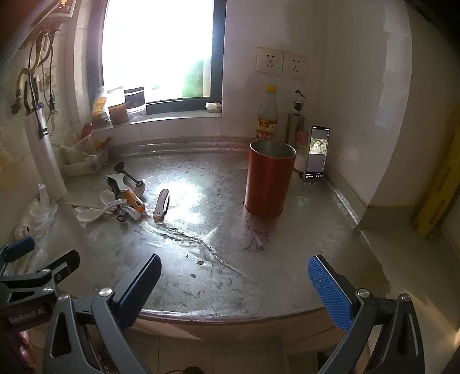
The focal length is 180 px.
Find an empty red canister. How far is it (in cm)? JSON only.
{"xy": [269, 181], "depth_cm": 31.3}
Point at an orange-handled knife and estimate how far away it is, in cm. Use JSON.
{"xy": [134, 198], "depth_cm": 35.3}
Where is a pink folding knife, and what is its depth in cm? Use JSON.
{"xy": [161, 204], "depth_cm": 36.5}
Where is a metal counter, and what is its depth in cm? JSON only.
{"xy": [201, 244], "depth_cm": 30.3}
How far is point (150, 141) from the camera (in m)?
0.568
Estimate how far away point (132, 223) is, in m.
0.331
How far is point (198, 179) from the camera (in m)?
0.463
